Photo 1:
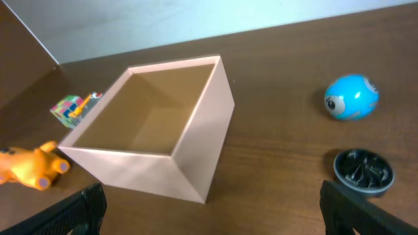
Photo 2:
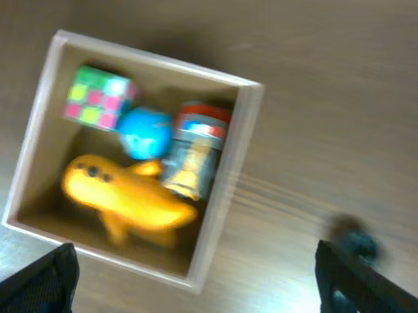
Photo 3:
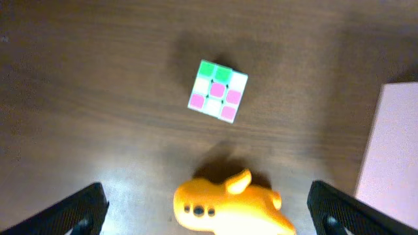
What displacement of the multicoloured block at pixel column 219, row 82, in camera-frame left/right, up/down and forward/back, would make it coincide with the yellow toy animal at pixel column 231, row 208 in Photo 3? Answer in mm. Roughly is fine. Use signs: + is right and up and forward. (15, -148, 13)
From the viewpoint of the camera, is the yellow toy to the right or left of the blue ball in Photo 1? left
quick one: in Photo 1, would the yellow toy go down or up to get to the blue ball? up
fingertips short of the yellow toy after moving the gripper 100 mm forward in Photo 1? yes
